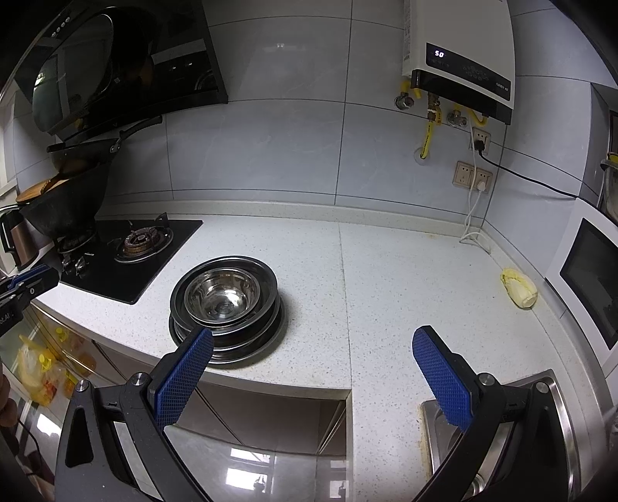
(1) Find the distance between the stove near column 131, row 258 and the camera. Use centimetres.
Solution: About 48.3 cm.
(2) Find the distance between the spot at pixel column 145, row 133 and the camera. Use centimetres.
Solution: About 58.0 cm.
(3) Find the distance between the spot at pixel column 223, row 325 and the camera. Use centimetres.
Solution: About 30.4 cm.
(4) Find the distance between the spot at pixel column 285, row 368 and the camera. Use centimetres.
Solution: About 31.2 cm.
(5) Find the distance between the spot at pixel column 510, row 289 and the camera. Use centimetres.
Solution: About 46.3 cm.
(6) Find the distance between the spot at pixel column 416, row 218 and the camera. Use centimetres.
Solution: About 71.1 cm.
(7) How far into the scene is the spot at pixel column 226, row 433, counting from the camera? Use centimetres.
Solution: About 60.2 cm.
